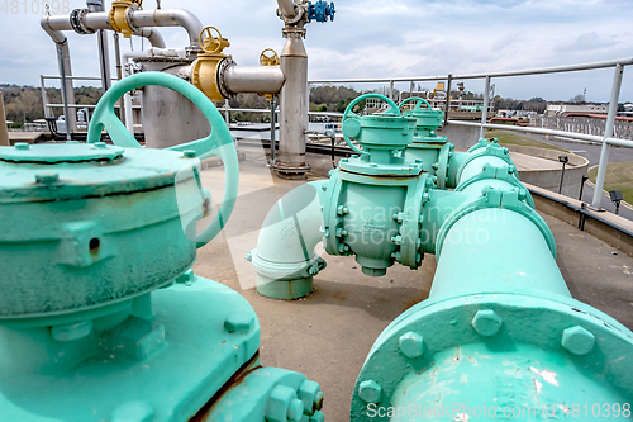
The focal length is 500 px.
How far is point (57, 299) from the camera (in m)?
1.08
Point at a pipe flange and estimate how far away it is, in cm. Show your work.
Position in the image: (501, 203)
Edge pixels: (448, 216), (536, 212)
Span in the image = sqrt((536 - 448)**2 + (216 - 212)**2) = 88 px
True span ~ 31.9 cm
Depth = focal length * true span / span in the image = 500 * 31.9 / 88 = 181.2 cm
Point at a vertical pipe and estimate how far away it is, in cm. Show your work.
Position in the image: (608, 136)
Edge pixels: (595, 207), (620, 65)
Span in the image = sqrt((620 - 595)**2 + (207 - 65)**2) = 144 px
True span ~ 93.9 cm
Depth = focal length * true span / span in the image = 500 * 93.9 / 144 = 326.0 cm
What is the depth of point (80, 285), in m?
1.09
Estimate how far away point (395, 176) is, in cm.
237.3
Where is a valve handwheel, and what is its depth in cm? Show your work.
Position in the image: (199, 146)
Edge pixels: (113, 85), (237, 188)
Span in the image = sqrt((237 - 113)**2 + (188 - 85)**2) = 161 px
True span ~ 42.0 cm
Depth = focal length * true span / span in the image = 500 * 42.0 / 161 = 130.4 cm
